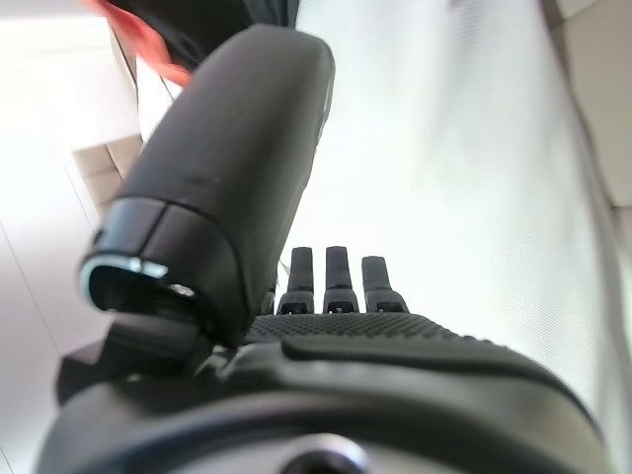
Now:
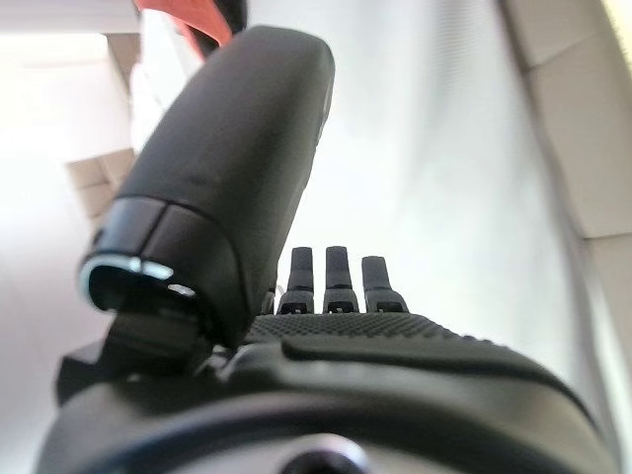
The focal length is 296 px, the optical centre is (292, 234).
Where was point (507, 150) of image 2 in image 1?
[534, 110]
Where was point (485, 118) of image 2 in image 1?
[511, 75]
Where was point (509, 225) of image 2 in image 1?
[535, 193]
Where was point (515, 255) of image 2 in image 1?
[542, 225]
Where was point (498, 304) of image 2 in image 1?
[522, 279]
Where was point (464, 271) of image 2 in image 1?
[486, 243]
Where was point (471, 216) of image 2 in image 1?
[494, 184]
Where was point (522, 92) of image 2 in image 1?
[551, 47]
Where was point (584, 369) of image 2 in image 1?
[612, 348]
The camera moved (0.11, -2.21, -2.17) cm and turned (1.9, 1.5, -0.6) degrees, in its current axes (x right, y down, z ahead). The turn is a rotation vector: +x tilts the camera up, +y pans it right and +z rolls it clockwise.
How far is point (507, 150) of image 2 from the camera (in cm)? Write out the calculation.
In image 1: (534, 110)
Lens distortion: small
With the camera's turn undone = (534, 110) rotated by (-1.9, -1.5, 0.6) degrees = (520, 126)
Shift in y = 126 - 150 = -24 px
Pixels from centre = 126 - 234 = -108 px
Depth = (focal length · move down - pixels from centre · move ahead) / shift = (296 · (-2.21) - (-108) · (-2.17)) / (-24) = (-654.16 - 234.36) / (-24) = -888.52 / (-24) = 37.0 cm
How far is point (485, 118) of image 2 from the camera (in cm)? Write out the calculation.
In image 1: (511, 75)
Lens distortion: small
With the camera's turn undone = (511, 75) rotated by (-1.9, -1.5, 0.6) degrees = (497, 92)
Shift in y = 92 - 118 = -26 px
Pixels from centre = 92 - 234 = -142 px
Depth = (focal length · move down - pixels from centre · move ahead) / shift = (296 · (-2.21) - (-142) · (-2.17)) / (-26) = (-654.16 - 308.14) / (-26) = -962.3 / (-26) = 37.0 cm
